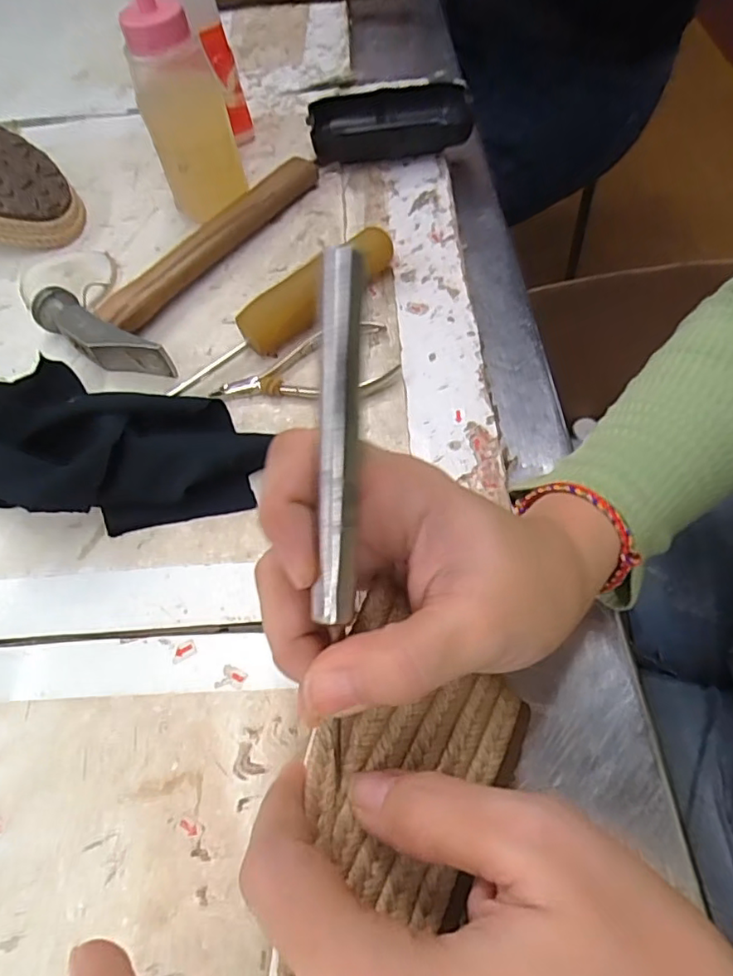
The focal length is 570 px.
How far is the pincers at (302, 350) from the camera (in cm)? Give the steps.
Edge pixels: (235, 399), (400, 363)
True size across the line of sight ≈ 9.3 cm
Size in the image = √((400 − 235)² + (399 − 363)²) = 169 px
Depth = focal length × true size ÷ size in the image = 570 × 9.3 ÷ 169 = 31.4 cm
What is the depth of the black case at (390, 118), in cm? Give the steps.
Edge pixels: (309, 134), (472, 112)
True size across the line of sight ≈ 11.6 cm
Size in the image = √((472 − 309)² + (134 − 112)²) = 164 px
Depth = focal length × true size ÷ size in the image = 570 × 11.6 ÷ 164 = 40.3 cm
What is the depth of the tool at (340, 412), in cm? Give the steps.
Edge pixels: (343, 244), (333, 628)
True size across the line of sight ≈ 10.1 cm
Size in the image = √((343 − 333)² + (628 − 244)²) = 384 px
Depth = focal length × true size ÷ size in the image = 570 × 10.1 ÷ 384 = 15.0 cm
